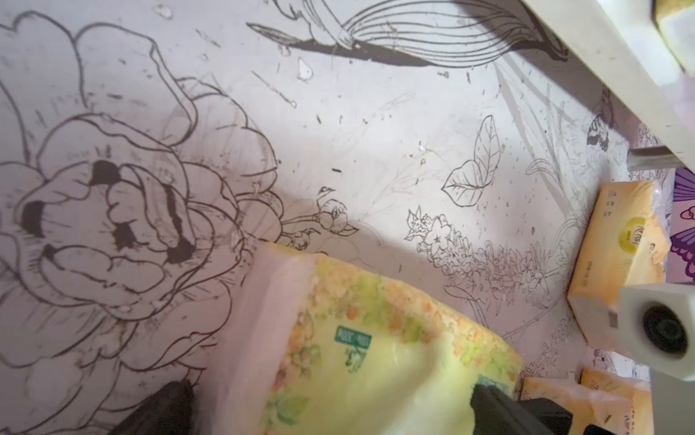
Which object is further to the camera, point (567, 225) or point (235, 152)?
point (567, 225)

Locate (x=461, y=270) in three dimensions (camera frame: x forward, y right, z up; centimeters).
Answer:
(17.7, 6.6, -2.9)

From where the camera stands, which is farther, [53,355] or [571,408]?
[571,408]

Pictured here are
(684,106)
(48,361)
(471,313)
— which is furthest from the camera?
(684,106)

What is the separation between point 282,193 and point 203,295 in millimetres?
42

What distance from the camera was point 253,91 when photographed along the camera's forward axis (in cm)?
10.4

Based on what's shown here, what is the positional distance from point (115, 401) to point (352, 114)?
0.123 meters

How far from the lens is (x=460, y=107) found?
17.4cm

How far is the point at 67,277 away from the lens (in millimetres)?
75

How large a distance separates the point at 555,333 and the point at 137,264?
30.6cm

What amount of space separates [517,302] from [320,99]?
0.638ft

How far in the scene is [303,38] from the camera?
116mm

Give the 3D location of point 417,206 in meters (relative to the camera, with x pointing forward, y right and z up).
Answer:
(0.154, 0.035, 0.005)

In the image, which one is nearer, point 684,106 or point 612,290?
point 684,106

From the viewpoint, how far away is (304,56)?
0.116m

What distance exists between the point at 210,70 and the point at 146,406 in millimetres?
94

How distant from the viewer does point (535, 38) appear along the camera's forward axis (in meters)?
0.224

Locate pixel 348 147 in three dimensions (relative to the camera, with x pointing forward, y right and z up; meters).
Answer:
(0.128, 0.000, 0.027)

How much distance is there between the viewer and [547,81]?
0.237 metres

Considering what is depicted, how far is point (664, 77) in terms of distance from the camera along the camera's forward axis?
0.568 feet

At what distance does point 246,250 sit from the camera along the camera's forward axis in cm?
10.3

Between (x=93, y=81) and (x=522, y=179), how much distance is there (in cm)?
23.6

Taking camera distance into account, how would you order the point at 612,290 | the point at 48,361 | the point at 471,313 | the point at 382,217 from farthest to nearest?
the point at 612,290 > the point at 471,313 > the point at 382,217 > the point at 48,361
